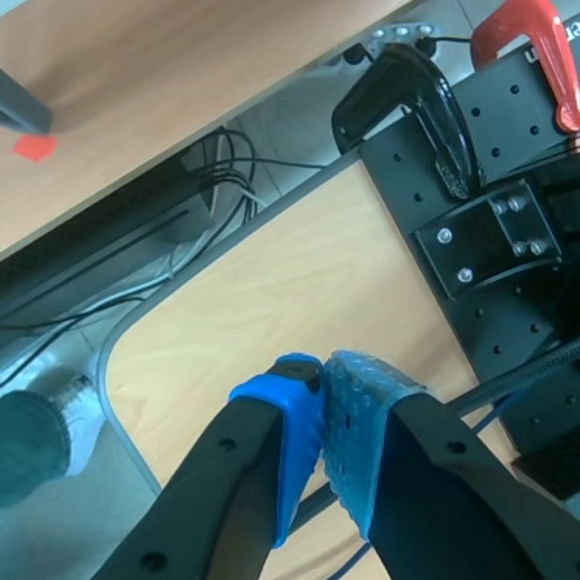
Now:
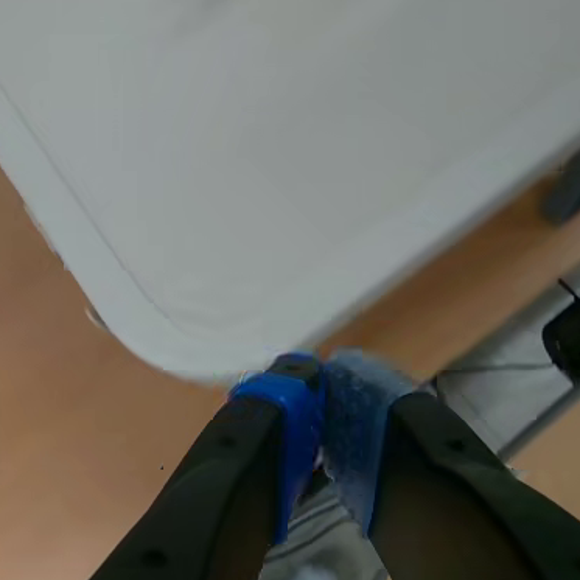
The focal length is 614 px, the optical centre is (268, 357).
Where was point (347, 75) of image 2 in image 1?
out of view
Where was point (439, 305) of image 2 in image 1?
[211, 54]
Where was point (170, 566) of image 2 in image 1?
on the gripper
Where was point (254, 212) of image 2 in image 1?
out of view
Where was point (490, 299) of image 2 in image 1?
[265, 56]
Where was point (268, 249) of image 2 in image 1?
out of view
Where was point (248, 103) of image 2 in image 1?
out of view
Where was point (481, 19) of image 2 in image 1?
out of view
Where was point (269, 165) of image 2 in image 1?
out of view
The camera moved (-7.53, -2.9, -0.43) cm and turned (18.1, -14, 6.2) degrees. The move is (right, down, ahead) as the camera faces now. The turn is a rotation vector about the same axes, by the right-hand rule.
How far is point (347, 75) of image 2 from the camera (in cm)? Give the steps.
In image 1: out of view, so can't triangulate
Depth by eye: about 26.0 cm
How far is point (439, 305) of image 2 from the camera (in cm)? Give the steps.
In image 1: (211, 54)
Lens distortion: small
Corrected for the turn = (211, 54) rotated by (-18.1, 14, -6.2) degrees = (341, 268)
Parallax in x = 341 - 439 = -98 px
Pixels from centre = 341 - 268 = 73 px
Depth = (focal length * move right - pixels from centre * move ahead) / parallax = (614 * (-7.53) - 73 * (-0.43)) / (-98) = (-4623.42 - (-31.39)) / (-98) = -4592.03 / (-98) = 46.9 cm
